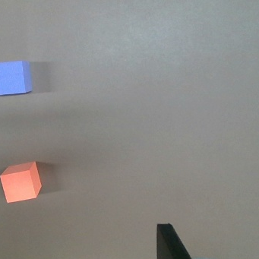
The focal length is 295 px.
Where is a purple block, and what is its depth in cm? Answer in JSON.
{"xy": [10, 77], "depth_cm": 54.2}
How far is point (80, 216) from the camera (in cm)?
66.5
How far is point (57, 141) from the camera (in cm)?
63.1
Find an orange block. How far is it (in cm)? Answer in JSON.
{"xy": [20, 181], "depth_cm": 58.5}
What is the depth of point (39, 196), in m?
0.658
